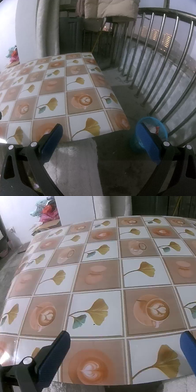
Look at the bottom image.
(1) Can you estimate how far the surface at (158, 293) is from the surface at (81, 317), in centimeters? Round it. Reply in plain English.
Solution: Measured in 3D, the distance from the surface at (81, 317) to the surface at (158, 293) is 14 centimeters.
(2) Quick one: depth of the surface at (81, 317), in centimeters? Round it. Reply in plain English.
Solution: The camera is separated from the surface at (81, 317) by 23 centimeters.
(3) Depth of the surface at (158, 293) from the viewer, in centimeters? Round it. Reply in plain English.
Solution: The z-distance from the camera to the surface at (158, 293) is 23 centimeters.
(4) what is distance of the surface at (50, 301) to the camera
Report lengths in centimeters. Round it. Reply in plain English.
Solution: Looking through the camera, the surface at (50, 301) is about 26 centimeters away.
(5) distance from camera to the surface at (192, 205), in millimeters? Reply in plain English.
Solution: Measured from the camera, the surface at (192, 205) is 1069 millimeters away.
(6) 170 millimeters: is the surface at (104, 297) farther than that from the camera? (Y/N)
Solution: Y.
